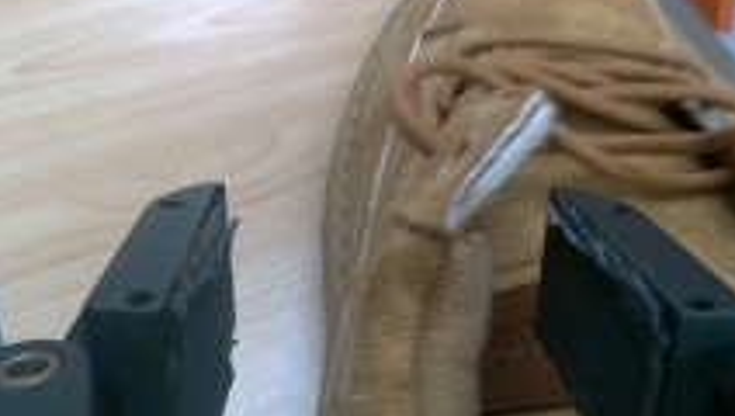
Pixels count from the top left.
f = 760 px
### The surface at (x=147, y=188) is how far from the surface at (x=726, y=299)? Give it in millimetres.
214 millimetres.

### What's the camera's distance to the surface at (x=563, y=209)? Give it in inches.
4.1 inches.

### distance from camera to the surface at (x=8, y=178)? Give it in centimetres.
25.6 centimetres.

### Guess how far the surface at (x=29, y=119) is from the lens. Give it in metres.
0.269 metres.

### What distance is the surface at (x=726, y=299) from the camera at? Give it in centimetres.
7.9 centimetres.

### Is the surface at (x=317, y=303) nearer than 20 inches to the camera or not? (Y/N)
Y.

